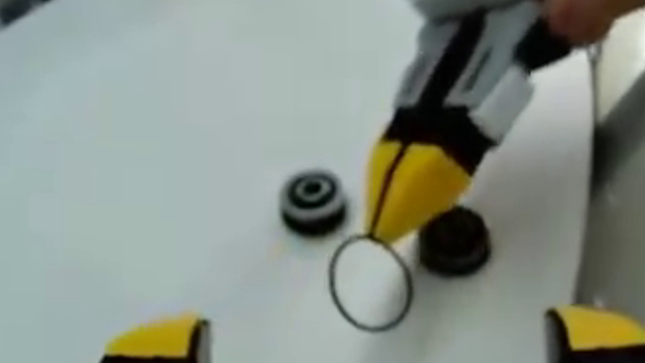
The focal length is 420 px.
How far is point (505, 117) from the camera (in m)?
0.179
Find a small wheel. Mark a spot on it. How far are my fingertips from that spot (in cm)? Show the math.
Where the fingertips would meet: at (381, 322), depth ~ 11.6 cm
Small wheel: at (310, 204), depth ~ 24.8 cm
Ahead = object depth - fingertip depth = 24.8 - 11.6 = 13.2 cm
Right of the fingertips ~ -3.9 cm
Down from the fingertips ~ -1.1 cm
Distance = sqrt(ahead**2 + right**2 + down**2) = sqrt(13.2**2 + (-3.9)**2 + (-1.1)**2) = 13.8 cm
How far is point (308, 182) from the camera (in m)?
0.260
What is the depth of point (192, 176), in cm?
30.1
